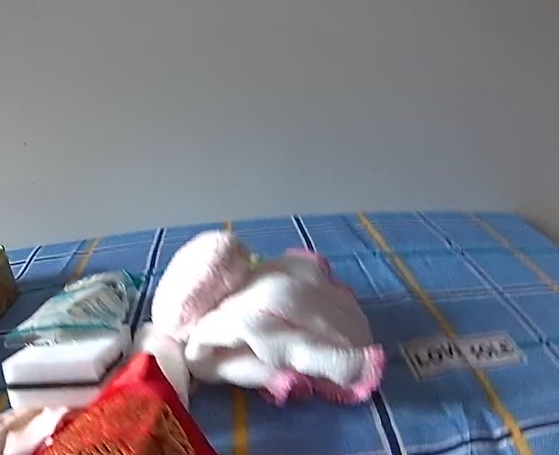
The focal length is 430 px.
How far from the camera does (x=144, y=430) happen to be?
0.160m

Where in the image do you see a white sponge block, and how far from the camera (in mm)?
[62, 372], 196 mm

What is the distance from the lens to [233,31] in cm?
45.0

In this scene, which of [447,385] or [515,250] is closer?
[447,385]

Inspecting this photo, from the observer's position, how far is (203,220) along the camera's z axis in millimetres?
517

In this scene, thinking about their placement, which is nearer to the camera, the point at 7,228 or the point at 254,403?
the point at 254,403

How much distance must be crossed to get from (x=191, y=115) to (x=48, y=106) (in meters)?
0.169

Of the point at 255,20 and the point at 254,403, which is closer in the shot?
the point at 254,403

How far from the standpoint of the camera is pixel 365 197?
0.534 metres

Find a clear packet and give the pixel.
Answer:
[83, 305]

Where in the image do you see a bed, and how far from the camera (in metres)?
[492, 449], 0.198 metres

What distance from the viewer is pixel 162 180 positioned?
1.624ft

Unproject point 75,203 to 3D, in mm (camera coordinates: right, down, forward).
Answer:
(-244, -38, 486)

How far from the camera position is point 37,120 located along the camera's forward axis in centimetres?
44.7

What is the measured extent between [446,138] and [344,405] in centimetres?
40.4

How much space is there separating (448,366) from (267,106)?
0.338 m

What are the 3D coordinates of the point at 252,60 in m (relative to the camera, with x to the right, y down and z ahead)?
(-0.021, -0.190, 0.464)

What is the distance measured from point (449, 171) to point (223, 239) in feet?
1.298

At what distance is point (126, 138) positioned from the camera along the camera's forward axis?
0.473m

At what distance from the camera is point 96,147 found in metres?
0.470
